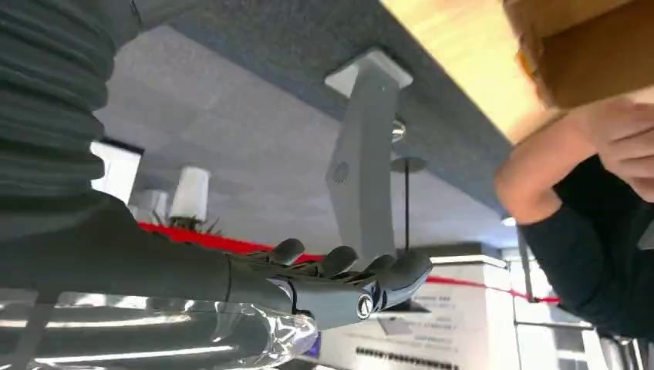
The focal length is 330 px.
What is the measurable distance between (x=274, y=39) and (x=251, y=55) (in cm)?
16.5

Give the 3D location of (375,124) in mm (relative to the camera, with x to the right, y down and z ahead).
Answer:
(215, -279, 1483)

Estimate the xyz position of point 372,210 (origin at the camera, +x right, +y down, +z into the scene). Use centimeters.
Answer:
(18.0, 9.4, 133.1)

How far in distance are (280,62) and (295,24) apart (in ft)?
0.90

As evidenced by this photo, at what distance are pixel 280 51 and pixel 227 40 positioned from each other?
239 millimetres

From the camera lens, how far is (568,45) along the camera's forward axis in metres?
0.23

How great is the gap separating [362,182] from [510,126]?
851 millimetres

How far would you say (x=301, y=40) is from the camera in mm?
1458

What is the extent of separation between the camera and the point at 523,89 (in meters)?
0.42

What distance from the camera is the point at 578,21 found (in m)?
0.23

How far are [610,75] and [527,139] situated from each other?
353 millimetres

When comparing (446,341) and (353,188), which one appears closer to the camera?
(353,188)

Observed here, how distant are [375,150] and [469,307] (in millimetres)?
5011

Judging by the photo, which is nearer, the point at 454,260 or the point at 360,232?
the point at 360,232

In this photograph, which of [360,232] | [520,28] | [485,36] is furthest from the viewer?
[360,232]

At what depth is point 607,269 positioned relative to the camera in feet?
2.11

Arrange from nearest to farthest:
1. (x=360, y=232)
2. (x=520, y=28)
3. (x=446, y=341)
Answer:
(x=520, y=28) < (x=360, y=232) < (x=446, y=341)

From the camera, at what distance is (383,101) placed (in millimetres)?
1532

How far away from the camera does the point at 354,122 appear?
1450 mm

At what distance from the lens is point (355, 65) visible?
5.005 ft

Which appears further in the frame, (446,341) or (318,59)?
(446,341)

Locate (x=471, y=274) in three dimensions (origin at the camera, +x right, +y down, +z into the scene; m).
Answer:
(2.401, 1.449, 5.542)

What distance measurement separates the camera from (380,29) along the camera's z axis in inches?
53.84
